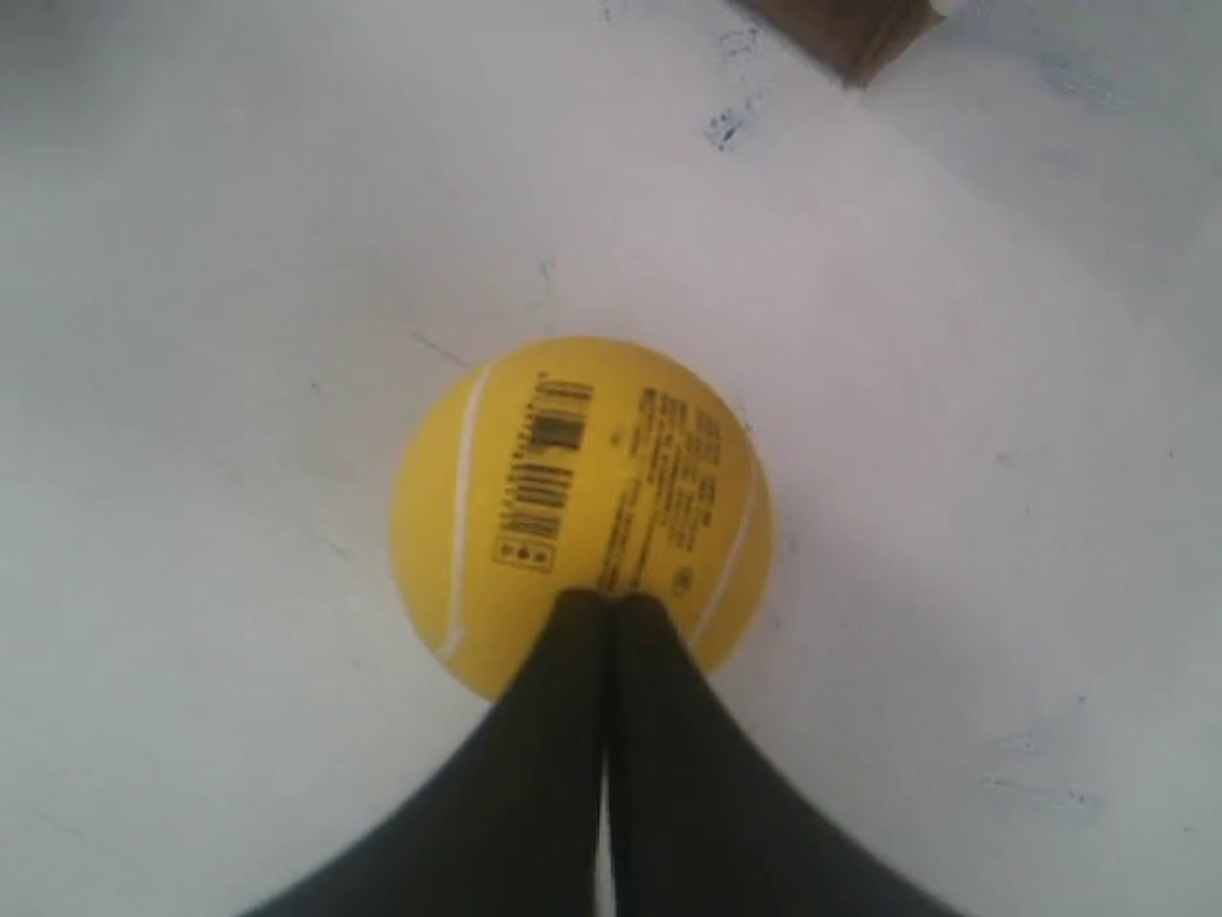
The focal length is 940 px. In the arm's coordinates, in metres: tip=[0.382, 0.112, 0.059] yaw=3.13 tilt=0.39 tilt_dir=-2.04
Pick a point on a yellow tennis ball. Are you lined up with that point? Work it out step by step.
Yellow tennis ball: pixel (579, 463)
Going straight down, the gripper lands at: (550, 592)
Gap right in the picture ≈ -0.003 m
Gap up in the picture ≈ 0.026 m
Picture right, in the arm's axes = (cos(yaw), sin(yaw)) = (cos(3.13), sin(3.13)) = (-1.000, 0.012)
Picture up, in the arm's axes = (-sin(yaw), cos(yaw)) = (-0.012, -1.000)
Move = gap right × picture right + gap up × picture up = -0.003 × (-1.000, 0.012) + 0.026 × (-0.012, -1.000) = (0.003, -0.026) m
New position = tip + move = (0.382, 0.112) + (0.003, -0.026) = (0.385, 0.086) m
Length of the move = √(0.003² + (-0.026)²) = 0.026 m
Lined up (within 0.02 m)? 0.026 ≥ 0.02, so no
